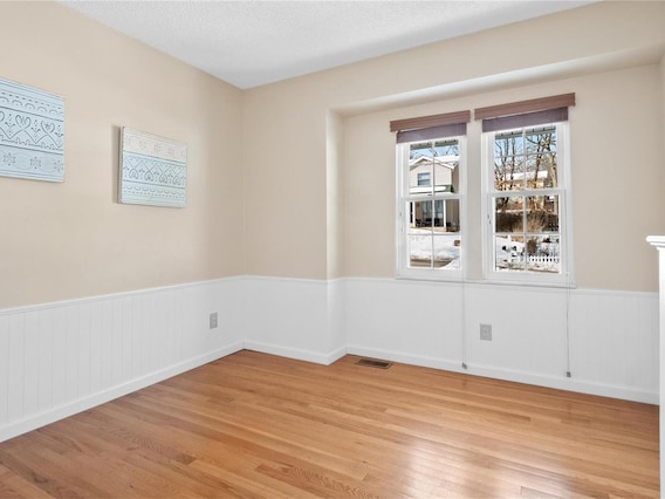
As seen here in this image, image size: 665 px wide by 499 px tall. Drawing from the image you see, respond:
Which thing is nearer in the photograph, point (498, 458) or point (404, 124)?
point (498, 458)

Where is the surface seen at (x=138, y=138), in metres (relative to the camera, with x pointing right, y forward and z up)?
(-1.58, 3.17, 0.90)

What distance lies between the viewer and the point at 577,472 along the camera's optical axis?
1.96 meters

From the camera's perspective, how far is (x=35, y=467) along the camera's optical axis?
6.89 ft

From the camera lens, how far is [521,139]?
3.29 m

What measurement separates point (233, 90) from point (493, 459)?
13.2 ft

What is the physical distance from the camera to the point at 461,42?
3.12m

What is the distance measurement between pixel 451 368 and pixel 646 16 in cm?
300

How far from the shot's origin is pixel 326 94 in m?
3.76

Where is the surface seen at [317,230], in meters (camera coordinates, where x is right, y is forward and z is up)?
(-0.14, 3.84, 0.19)

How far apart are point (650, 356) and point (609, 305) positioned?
434 mm

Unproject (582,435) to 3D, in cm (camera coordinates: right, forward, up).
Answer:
(154, 232, -114)

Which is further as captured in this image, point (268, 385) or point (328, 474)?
point (268, 385)

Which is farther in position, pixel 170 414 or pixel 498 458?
pixel 170 414

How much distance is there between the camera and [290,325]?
3995 mm

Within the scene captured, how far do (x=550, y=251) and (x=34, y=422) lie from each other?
13.0ft

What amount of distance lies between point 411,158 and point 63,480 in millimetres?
3496

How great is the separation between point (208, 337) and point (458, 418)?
8.07 feet

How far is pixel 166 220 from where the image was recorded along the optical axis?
3.43m

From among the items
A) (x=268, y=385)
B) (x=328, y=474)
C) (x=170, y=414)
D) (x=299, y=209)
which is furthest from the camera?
(x=299, y=209)

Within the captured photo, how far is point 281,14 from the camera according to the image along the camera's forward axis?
111 inches

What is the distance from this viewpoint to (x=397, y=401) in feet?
9.45

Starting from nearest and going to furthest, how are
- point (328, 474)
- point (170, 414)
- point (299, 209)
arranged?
point (328, 474) → point (170, 414) → point (299, 209)
